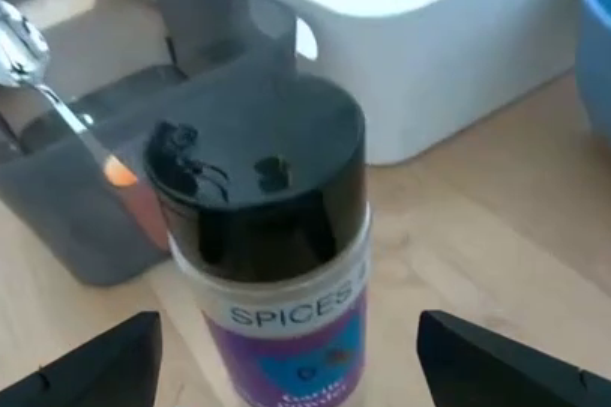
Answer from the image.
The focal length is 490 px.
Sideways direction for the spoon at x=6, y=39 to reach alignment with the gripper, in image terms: right.
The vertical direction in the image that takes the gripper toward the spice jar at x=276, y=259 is up.
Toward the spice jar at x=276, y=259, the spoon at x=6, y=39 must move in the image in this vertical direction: down.
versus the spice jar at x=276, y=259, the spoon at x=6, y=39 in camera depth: farther
